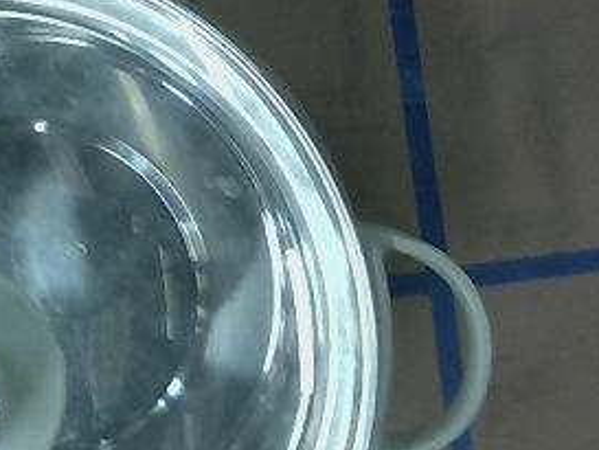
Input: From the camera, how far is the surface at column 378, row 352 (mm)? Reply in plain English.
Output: In this image, the depth of the surface at column 378, row 352 is roughly 302 millimetres.
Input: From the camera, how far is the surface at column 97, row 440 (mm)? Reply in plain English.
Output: In this image, the depth of the surface at column 97, row 440 is roughly 361 millimetres.
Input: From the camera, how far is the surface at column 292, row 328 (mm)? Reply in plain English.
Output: In this image, the depth of the surface at column 292, row 328 is roughly 323 millimetres.
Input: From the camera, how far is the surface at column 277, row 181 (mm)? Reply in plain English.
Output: In this image, the depth of the surface at column 277, row 181 is roughly 305 millimetres.
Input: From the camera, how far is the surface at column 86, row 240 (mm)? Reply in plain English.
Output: In this image, the depth of the surface at column 86, row 240 is roughly 365 millimetres.
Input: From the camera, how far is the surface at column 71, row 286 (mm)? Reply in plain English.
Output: In this image, the depth of the surface at column 71, row 286 is roughly 367 millimetres.
